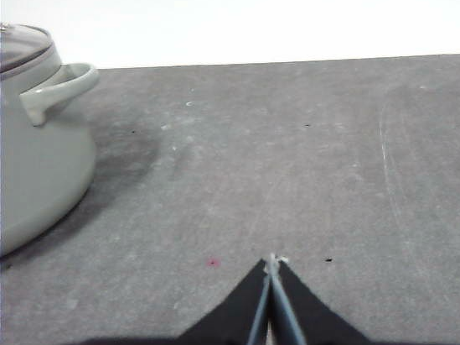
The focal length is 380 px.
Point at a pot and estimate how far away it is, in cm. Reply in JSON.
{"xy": [47, 166], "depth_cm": 29.4}
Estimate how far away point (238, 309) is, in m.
0.09
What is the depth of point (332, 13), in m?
0.66
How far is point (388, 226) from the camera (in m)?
0.32
